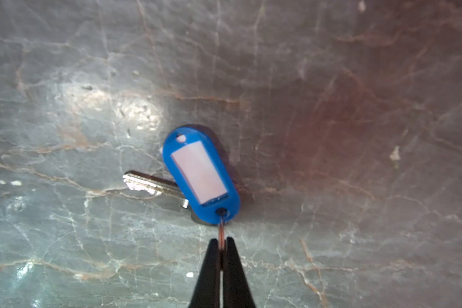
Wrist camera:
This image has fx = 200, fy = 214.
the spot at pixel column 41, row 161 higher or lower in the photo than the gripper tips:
Higher
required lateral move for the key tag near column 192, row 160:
Left
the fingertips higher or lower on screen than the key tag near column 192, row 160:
Lower
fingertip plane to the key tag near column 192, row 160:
0.8 cm
